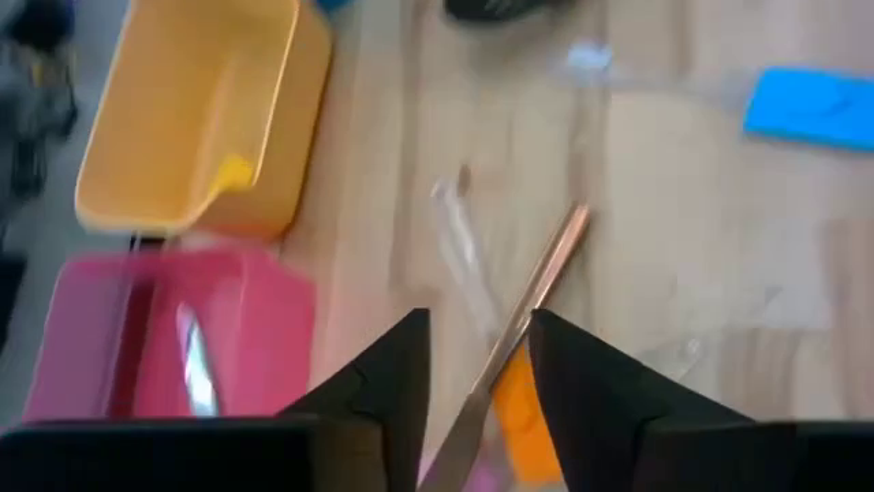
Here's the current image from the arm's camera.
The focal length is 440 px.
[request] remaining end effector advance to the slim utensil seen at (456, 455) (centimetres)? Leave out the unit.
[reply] 8.5
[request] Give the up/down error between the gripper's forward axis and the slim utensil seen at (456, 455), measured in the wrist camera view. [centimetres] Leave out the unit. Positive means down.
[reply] 12.6
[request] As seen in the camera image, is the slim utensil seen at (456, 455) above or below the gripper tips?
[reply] below
